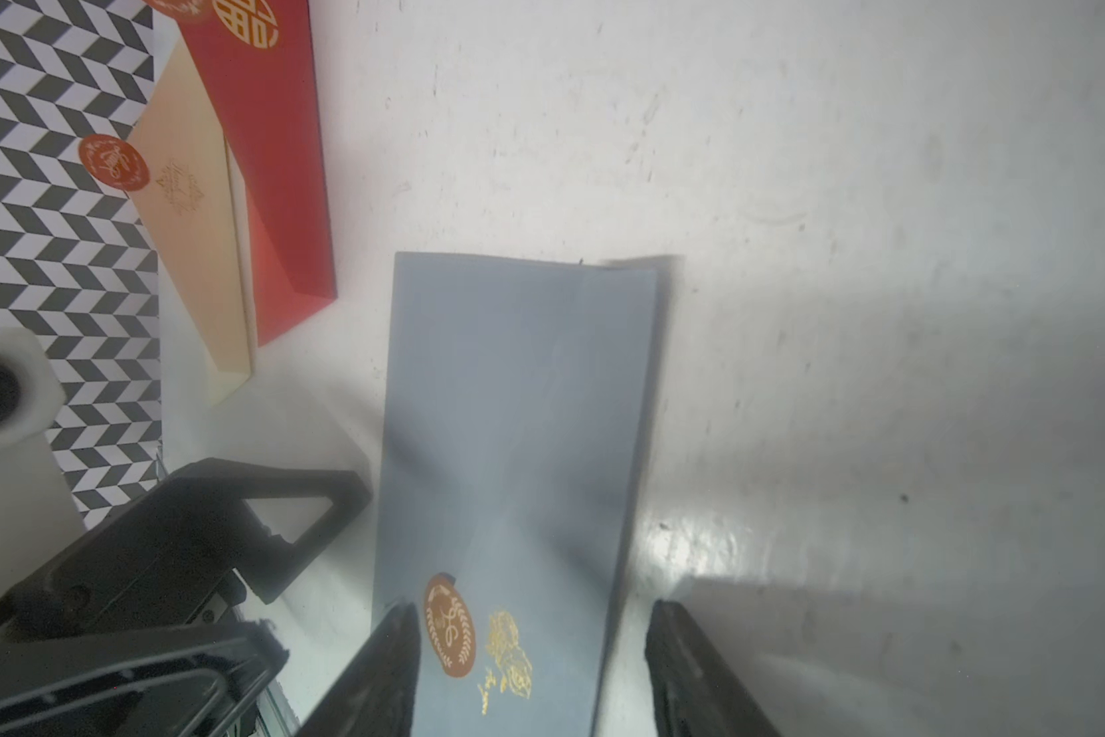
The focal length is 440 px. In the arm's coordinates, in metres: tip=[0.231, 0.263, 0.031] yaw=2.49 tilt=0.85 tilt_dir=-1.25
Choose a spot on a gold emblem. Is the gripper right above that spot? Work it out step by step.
Gold emblem: pixel (174, 180)
Going straight down, the gripper lands at: (575, 583)
Offset right in the image ≈ -0.266 m
Offset up in the image ≈ 0.149 m
Image right, in the arm's axes = (cos(yaw), sin(yaw)) = (cos(2.49), sin(2.49)) = (-0.795, 0.606)
Image up, in the arm's axes = (-sin(yaw), cos(yaw)) = (-0.606, -0.795)
Move = offset right × image right + offset up × image up = -0.266 × (-0.795, 0.606) + 0.149 × (-0.606, -0.795) = (0.121, -0.280) m
Target = tip + move = (0.231, 0.263) + (0.121, -0.280) = (0.352, -0.017) m
Distance to move = √(0.121² + (-0.280)²) = 0.305 m
Lined up (within 0.02 m)? 0.305 ≥ 0.02, so no
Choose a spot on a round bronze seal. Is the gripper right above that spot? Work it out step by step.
Round bronze seal: pixel (449, 623)
Going straight down, the gripper lands at: (575, 583)
Offset right in the image ≈ -0.051 m
Offset up in the image ≈ -0.030 m
Image right, in the arm's axes = (cos(yaw), sin(yaw)) = (cos(2.49), sin(2.49)) = (-0.795, 0.606)
Image up, in the arm's axes = (-sin(yaw), cos(yaw)) = (-0.606, -0.795)
Move = offset right × image right + offset up × image up = -0.051 × (-0.795, 0.606) + (-0.030) × (-0.606, -0.795) = (0.059, -0.007) m
Target = tip + move = (0.231, 0.263) + (0.059, -0.007) = (0.290, 0.256) m
Distance to move = √(0.059² + (-0.007)²) = 0.059 m
Lined up (within 0.02 m)? 0.059 ≥ 0.02, so no
